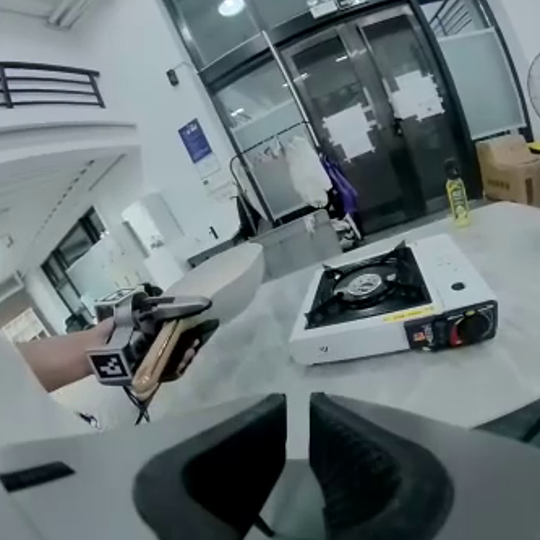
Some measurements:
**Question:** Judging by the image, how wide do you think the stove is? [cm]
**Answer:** 30.5

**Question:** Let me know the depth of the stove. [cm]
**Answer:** 36.7

